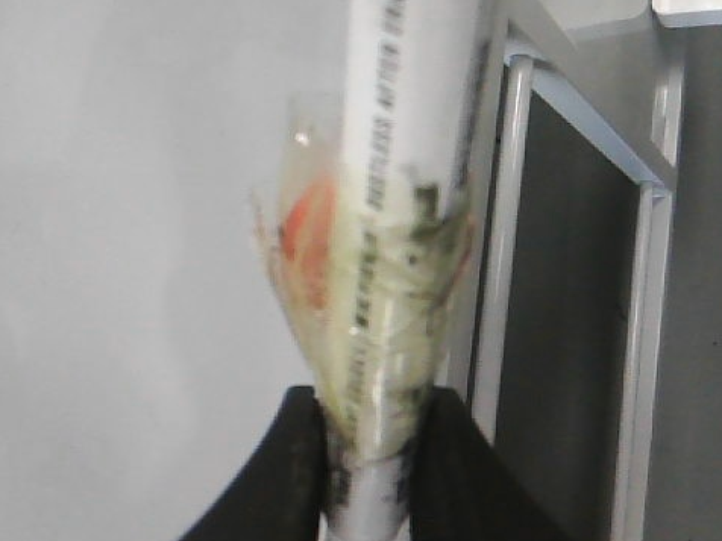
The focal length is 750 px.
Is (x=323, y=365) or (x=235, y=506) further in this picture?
(x=323, y=365)

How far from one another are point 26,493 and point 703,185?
36.79 inches

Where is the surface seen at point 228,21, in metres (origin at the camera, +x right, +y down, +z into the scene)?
(-0.036, -0.067, 0.199)

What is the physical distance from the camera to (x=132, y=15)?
7.68 inches

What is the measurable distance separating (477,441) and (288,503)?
2.7 cm

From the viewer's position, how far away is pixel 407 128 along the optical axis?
8.3cm

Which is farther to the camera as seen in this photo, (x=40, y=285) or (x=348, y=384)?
(x=40, y=285)

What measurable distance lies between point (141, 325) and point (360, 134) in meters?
0.129

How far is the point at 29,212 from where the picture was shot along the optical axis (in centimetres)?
18.7

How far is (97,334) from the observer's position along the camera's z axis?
195 mm

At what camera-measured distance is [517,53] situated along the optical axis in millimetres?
322

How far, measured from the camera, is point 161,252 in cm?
19.7

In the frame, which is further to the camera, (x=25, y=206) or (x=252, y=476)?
(x=25, y=206)

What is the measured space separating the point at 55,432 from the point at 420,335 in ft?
0.295

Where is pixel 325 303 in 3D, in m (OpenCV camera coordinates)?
(-0.005, 0.004, 0.101)

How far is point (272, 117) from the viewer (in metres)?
0.198

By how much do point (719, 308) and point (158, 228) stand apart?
2.880 ft

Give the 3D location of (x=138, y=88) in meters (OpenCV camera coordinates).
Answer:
(-0.058, -0.048, 0.196)

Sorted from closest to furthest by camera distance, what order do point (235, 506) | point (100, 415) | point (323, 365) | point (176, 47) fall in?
1. point (235, 506)
2. point (323, 365)
3. point (100, 415)
4. point (176, 47)

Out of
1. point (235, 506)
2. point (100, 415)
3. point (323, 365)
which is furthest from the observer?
point (100, 415)

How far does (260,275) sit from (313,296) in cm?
9.4

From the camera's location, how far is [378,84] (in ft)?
0.266

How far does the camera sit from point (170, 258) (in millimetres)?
197
